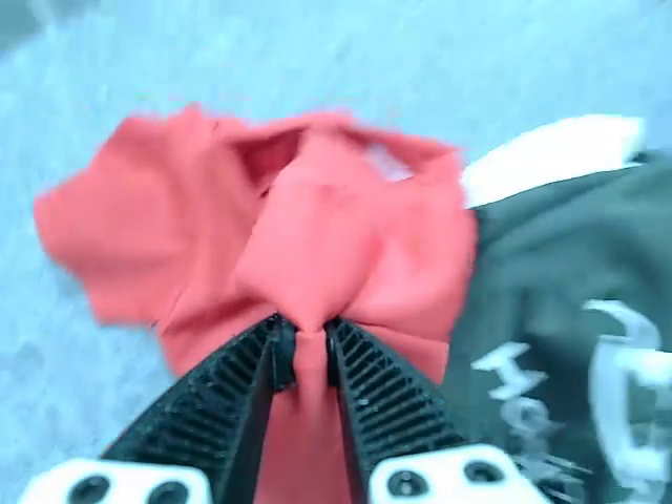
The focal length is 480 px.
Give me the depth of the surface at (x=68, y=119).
The distance from the camera to the surface at (x=68, y=119) is 11.3 inches.
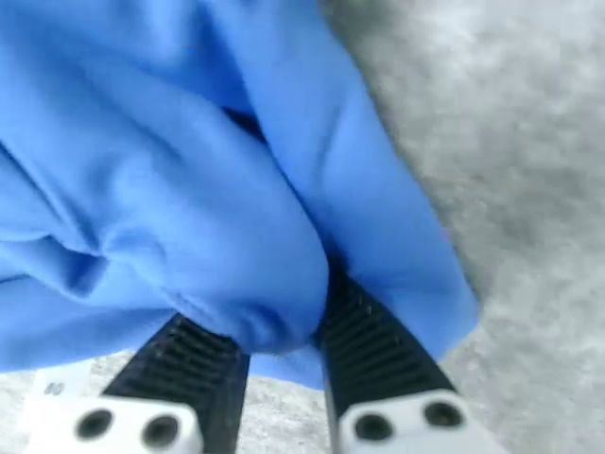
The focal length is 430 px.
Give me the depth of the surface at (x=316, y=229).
The distance from the camera to the surface at (x=316, y=229) is 4.4 inches.
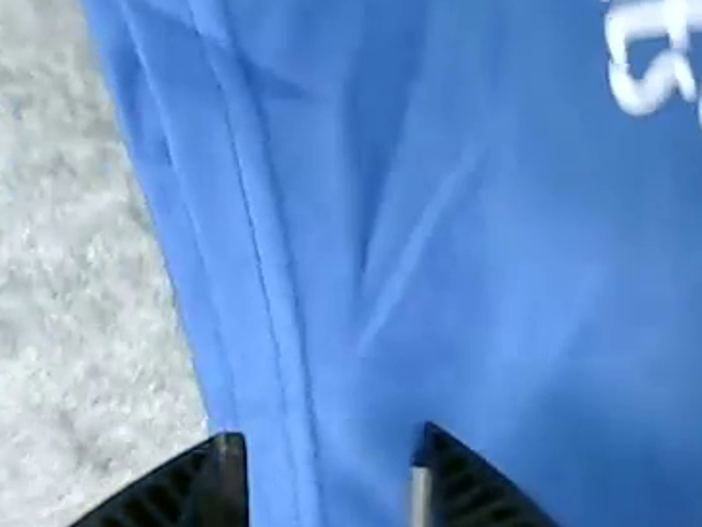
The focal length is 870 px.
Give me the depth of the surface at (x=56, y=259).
The distance from the camera to the surface at (x=56, y=259) is 6.5 inches.
